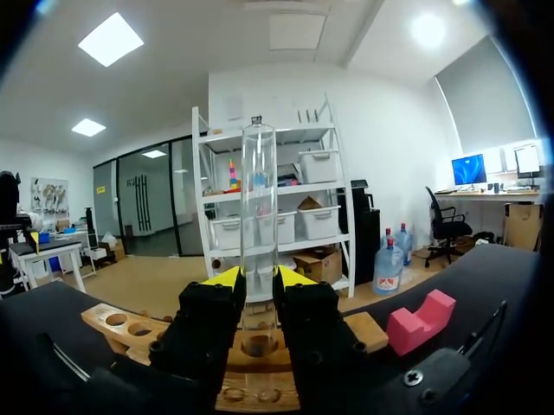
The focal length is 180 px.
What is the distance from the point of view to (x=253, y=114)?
179.2cm

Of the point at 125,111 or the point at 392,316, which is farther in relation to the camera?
the point at 125,111

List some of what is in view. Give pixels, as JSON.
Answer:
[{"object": "test tube", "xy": [258, 199]}, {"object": "wooden rack", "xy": [120, 326]}]

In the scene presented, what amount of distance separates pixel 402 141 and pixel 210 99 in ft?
7.798

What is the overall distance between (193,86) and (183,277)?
2646 mm

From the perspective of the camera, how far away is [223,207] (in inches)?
70.38

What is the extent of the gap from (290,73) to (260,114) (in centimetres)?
67.5

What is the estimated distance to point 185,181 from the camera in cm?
309.9

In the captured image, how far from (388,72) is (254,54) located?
72.92 inches

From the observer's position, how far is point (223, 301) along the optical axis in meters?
0.069

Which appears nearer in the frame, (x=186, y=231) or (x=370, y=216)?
(x=370, y=216)

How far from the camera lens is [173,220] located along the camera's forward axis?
3.131m

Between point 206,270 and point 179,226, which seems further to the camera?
point 179,226

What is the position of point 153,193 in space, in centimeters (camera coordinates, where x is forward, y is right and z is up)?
(314.0, -219.9, 16.1)

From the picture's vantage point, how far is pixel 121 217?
10.352 feet

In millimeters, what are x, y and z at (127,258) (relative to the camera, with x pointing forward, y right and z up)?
(2866, -2845, -1195)

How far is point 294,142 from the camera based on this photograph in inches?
68.12

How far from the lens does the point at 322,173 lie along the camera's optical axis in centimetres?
127.9
